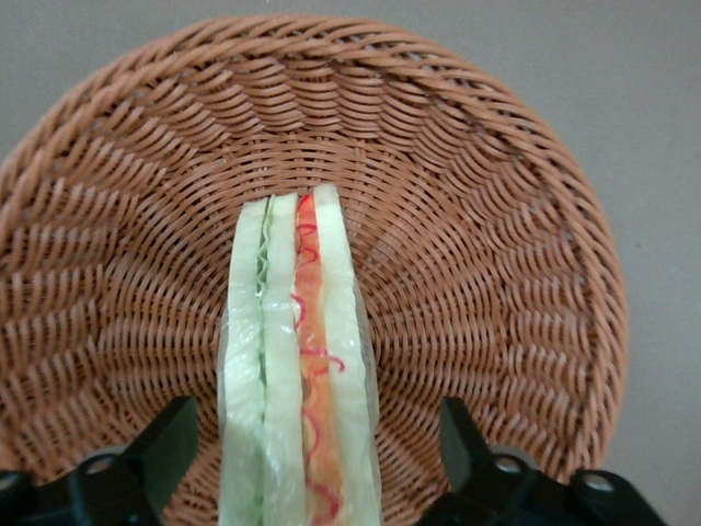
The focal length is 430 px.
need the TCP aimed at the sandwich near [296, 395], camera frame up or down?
Up, toward the sandwich near [296, 395].
